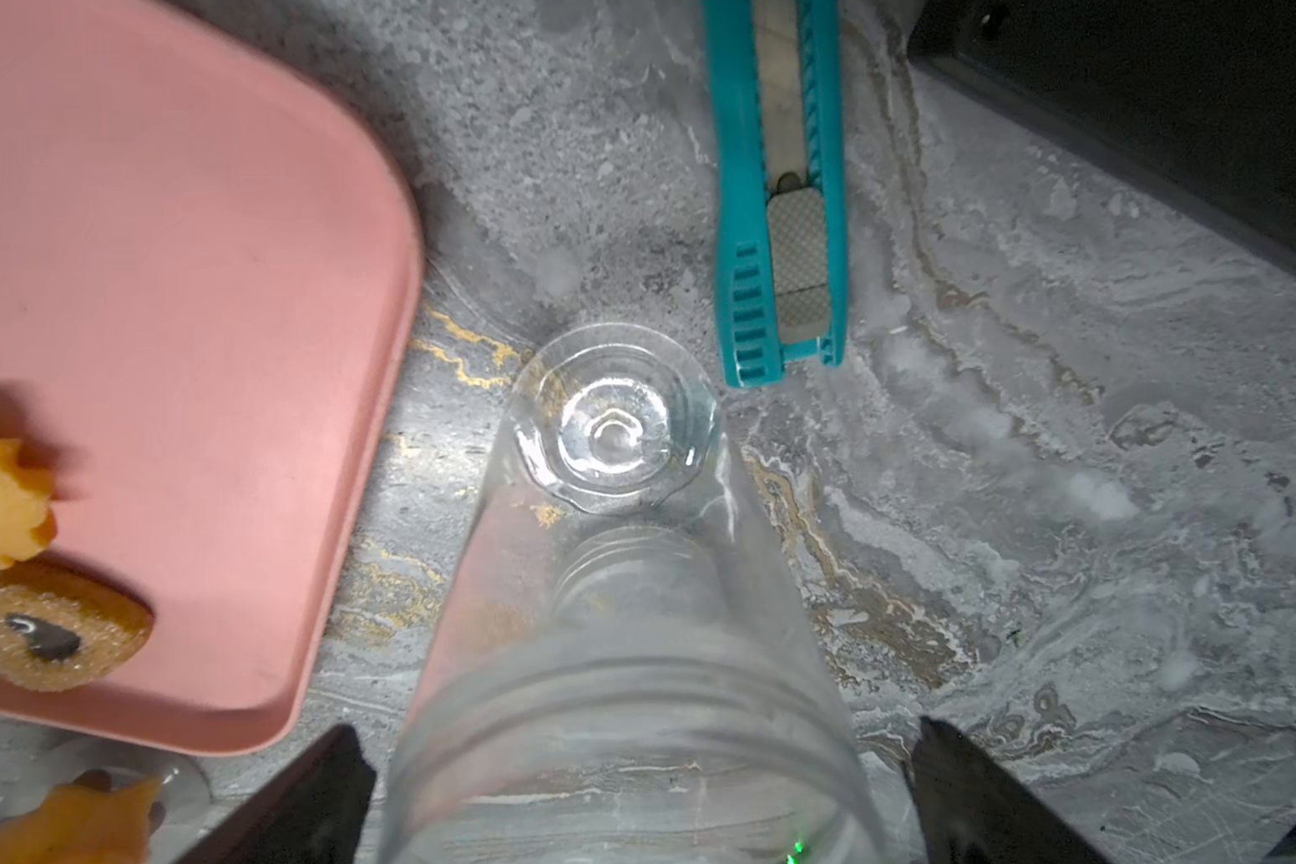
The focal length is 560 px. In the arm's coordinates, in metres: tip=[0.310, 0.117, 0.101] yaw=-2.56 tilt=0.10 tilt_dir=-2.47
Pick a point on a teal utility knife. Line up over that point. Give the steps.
Teal utility knife: pixel (779, 168)
Spot straight below the gripper: (620, 475)
Error right in the picture ≈ 0.039 m
Error up in the picture ≈ 0.083 m
Picture right, in the arm's axes = (cos(yaw), sin(yaw)) = (cos(-2.56), sin(-2.56)) = (-0.836, -0.549)
Picture up, in the arm's axes = (-sin(yaw), cos(yaw)) = (0.549, -0.836)
Move = error right × picture right + error up × picture up = 0.039 × (-0.836, -0.549) + 0.083 × (0.549, -0.836) = (0.013, -0.091) m
Target = tip + move = (0.310, 0.117) + (0.013, -0.091) = (0.323, 0.026) m
Length of the move = √(0.013² + (-0.091)²) = 0.092 m
Lined up before the move (within 0.02 m)? 0.092 ≥ 0.02, so no
